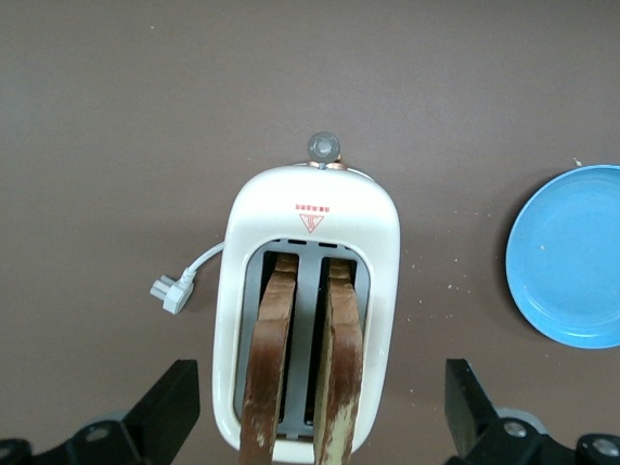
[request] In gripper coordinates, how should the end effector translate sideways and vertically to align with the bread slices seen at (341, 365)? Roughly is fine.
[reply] right by 1 centimetre; down by 2 centimetres
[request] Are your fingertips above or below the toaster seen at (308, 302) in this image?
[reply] below
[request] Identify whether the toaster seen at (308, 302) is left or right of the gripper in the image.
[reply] left
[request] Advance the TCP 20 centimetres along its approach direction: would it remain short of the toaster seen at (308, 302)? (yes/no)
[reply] no
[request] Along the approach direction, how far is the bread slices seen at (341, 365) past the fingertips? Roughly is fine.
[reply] about 5 centimetres
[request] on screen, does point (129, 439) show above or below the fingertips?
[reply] below
